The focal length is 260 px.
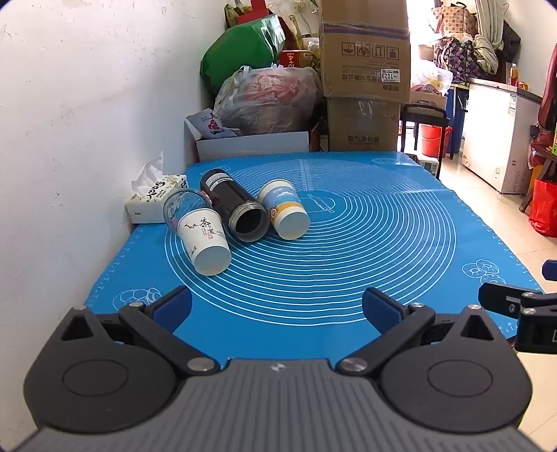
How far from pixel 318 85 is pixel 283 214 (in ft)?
2.161

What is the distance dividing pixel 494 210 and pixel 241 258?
171.1 centimetres

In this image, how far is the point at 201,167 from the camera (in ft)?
2.422

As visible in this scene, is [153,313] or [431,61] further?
[431,61]

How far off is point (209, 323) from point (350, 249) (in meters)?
0.215

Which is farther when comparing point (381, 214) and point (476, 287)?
point (381, 214)

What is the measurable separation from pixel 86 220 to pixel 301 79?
2.475 ft

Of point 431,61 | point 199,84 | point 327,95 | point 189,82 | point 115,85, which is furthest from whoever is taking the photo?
point 431,61

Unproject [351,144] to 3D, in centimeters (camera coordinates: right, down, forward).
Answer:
(23.7, -27.4, 80.2)

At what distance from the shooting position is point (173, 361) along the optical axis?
6.0 cm

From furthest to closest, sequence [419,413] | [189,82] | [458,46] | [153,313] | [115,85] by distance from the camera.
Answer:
[458,46] > [189,82] > [115,85] > [153,313] > [419,413]

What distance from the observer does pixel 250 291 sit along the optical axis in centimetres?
30.7

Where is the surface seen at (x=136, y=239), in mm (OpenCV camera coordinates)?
(-263, 21, 428)

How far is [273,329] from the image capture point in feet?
0.846

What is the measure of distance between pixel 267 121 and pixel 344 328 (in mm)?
681

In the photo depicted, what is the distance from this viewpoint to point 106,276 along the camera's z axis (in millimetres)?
338

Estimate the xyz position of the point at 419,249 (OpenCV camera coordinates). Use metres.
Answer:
(0.207, 0.032, 0.345)

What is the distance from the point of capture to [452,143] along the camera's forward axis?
6.432ft

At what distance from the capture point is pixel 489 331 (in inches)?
2.41

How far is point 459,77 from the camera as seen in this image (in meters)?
1.557

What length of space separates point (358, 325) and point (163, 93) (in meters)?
0.685

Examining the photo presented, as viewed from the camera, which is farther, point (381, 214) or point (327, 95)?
point (327, 95)

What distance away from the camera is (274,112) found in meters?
0.759
